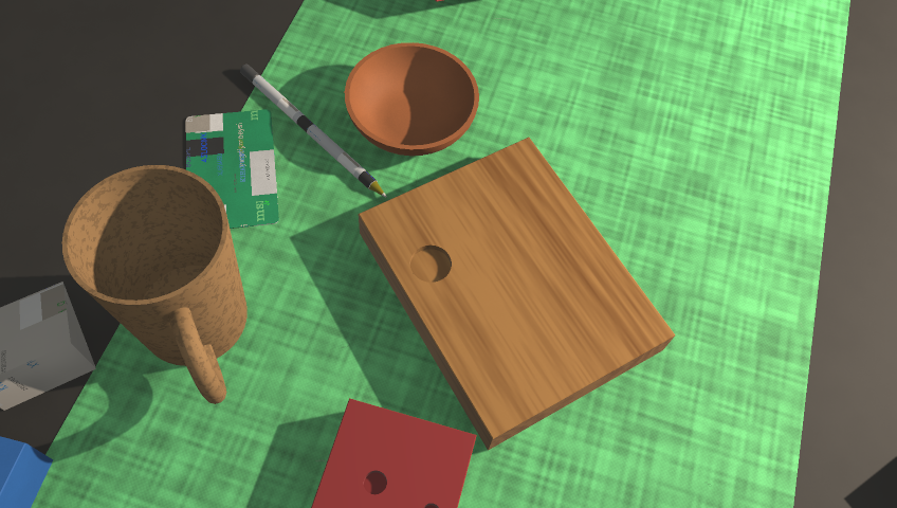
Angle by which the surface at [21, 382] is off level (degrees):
90°
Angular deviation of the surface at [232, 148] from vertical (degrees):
90°
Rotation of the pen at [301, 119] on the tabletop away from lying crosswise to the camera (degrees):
45°
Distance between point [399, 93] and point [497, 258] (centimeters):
15 centimeters
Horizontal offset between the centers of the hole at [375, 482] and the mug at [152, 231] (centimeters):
14 centimeters
